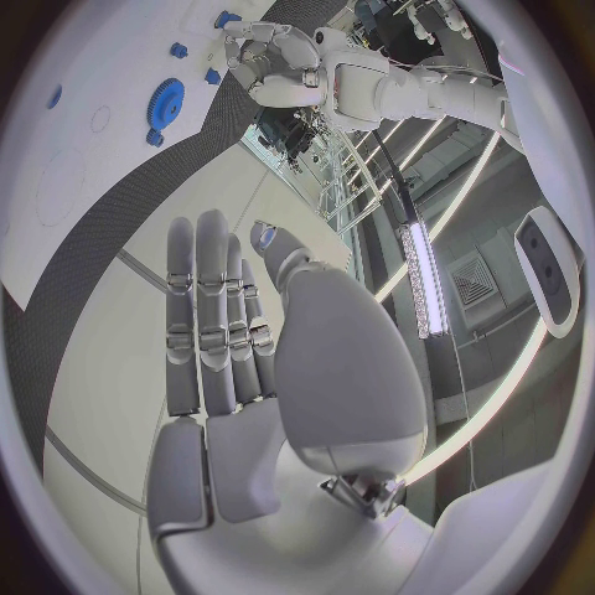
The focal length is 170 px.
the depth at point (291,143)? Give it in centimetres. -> 157 cm
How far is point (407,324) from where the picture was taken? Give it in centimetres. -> 196 cm
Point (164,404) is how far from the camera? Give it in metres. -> 0.80 m
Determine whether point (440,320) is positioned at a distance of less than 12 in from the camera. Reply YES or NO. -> NO
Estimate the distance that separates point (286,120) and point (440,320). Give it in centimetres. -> 185 cm
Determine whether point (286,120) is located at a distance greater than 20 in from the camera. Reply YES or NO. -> YES
